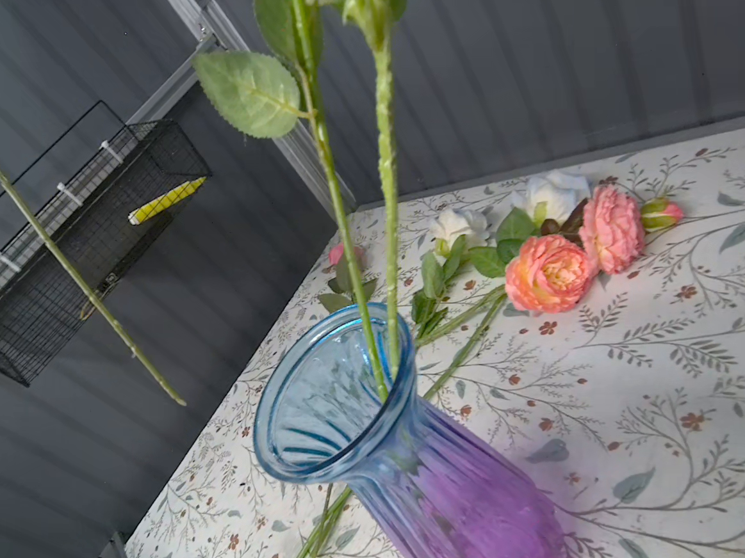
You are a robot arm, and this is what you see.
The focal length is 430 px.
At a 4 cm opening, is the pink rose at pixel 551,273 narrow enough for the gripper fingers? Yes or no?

No

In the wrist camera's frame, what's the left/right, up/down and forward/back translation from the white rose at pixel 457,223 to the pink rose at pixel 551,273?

5.1 cm right, then 7.6 cm down, then 12.2 cm back

